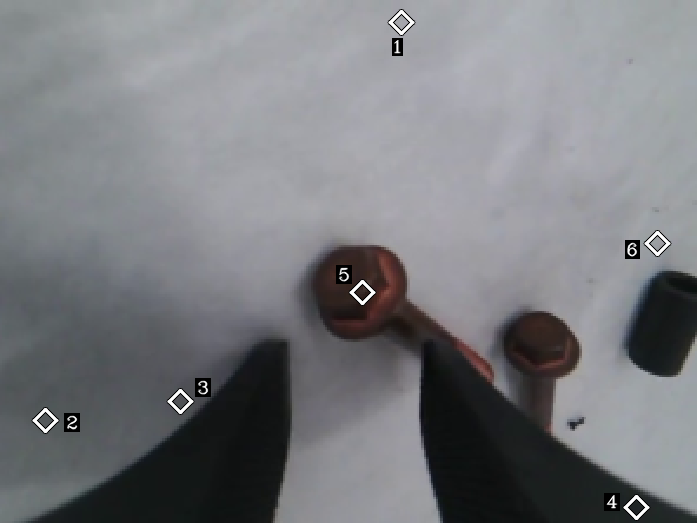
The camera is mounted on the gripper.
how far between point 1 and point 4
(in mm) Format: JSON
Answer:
{"estimate_mm": 80}
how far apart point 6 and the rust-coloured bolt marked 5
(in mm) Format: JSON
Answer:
{"estimate_mm": 117}
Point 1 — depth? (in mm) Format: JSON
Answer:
{"estimate_mm": 96}
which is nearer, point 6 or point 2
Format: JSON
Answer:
{"estimate": "point 2"}
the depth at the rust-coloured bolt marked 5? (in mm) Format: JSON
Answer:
{"estimate_mm": 105}
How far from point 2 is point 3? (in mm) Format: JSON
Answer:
{"estimate_mm": 24}
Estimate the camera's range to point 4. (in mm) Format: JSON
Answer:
{"estimate_mm": 60}
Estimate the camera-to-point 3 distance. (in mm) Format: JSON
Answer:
{"estimate_mm": 111}
